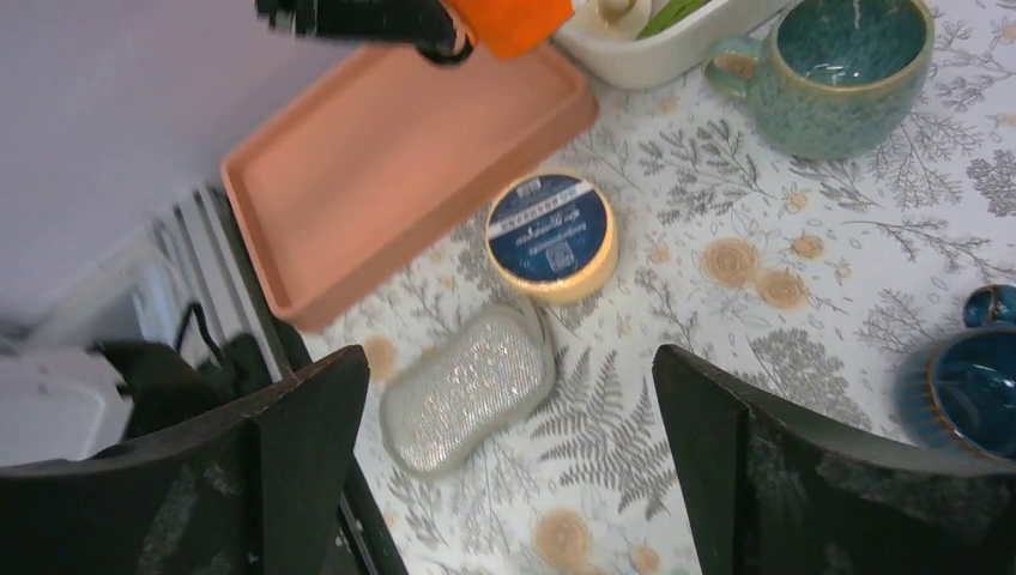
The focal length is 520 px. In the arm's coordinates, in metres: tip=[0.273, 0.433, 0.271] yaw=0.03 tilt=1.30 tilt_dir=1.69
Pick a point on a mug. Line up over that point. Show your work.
Mug: pixel (858, 90)
Where the gripper would land: (625, 454)
Error right in the picture: about 0.174 m
Error up in the picture: about 0.199 m
Picture right, in the arm's axes = (cos(yaw), sin(yaw)) = (cos(0.03), sin(0.03)) = (1.000, 0.030)
Picture up, in the arm's axes = (-sin(yaw), cos(yaw)) = (-0.030, 1.000)
Move = error right * picture right + error up * picture up = 0.174 * (1.000, 0.030) + 0.199 * (-0.030, 1.000) = (0.168, 0.204) m
New position = tip + move = (0.273, 0.433) + (0.168, 0.204) = (0.441, 0.637) m
Distance to move = sqrt(0.168^2 + 0.204^2) = 0.264 m
Lined up already (within 0.02 m)? 0.264 >= 0.02, so no
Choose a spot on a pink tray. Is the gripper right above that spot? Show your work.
Pink tray: pixel (404, 140)
Where the gripper would land: (625, 454)
Error right in the picture: about -0.182 m
Error up in the picture: about 0.301 m
Picture right, in the arm's axes = (cos(yaw), sin(yaw)) = (cos(0.03), sin(0.03)) = (1.000, 0.030)
Picture up, in the arm's axes = (-sin(yaw), cos(yaw)) = (-0.030, 1.000)
Move = error right * picture right + error up * picture up = -0.182 * (1.000, 0.030) + 0.301 * (-0.030, 1.000) = (-0.191, 0.296) m
New position = tip + move = (0.273, 0.433) + (-0.191, 0.296) = (0.082, 0.729) m
Distance to move = sqrt((-0.191)^2 + 0.296^2) = 0.352 m
Lined up (within 0.02 m)? 0.352 >= 0.02, so no
